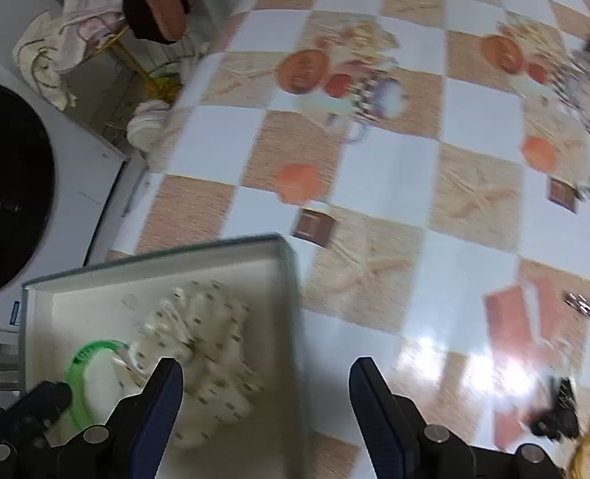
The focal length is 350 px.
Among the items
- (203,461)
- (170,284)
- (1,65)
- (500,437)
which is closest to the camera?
(500,437)

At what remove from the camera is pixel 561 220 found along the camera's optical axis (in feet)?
0.60

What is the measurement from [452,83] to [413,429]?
24.8 centimetres

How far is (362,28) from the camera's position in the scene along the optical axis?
0.27 m

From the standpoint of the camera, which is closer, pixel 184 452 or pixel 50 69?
pixel 184 452

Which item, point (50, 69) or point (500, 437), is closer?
point (500, 437)

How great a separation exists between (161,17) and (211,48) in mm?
391

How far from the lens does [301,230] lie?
0.713 feet

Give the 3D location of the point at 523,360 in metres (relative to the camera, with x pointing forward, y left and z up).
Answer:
(0.166, -0.136, -0.066)

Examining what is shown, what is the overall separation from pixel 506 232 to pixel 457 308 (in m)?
0.06

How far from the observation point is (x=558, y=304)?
170 mm

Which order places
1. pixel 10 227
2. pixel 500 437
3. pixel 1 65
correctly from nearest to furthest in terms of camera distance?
pixel 500 437, pixel 1 65, pixel 10 227

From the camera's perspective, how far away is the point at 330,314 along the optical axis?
0.651 feet

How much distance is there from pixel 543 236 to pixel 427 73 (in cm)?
14.7

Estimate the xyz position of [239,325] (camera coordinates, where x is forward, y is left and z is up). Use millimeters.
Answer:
(184, 30, -46)

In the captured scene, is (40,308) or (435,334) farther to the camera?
(40,308)

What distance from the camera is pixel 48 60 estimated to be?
541 mm

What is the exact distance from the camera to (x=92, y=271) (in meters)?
0.20

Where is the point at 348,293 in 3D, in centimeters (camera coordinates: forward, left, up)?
(20.0, -3.1, -3.1)

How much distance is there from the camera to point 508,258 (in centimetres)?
18.6

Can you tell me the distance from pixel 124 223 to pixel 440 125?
0.807 ft

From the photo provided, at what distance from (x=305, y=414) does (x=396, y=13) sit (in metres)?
0.33

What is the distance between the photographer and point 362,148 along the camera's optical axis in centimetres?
22.8
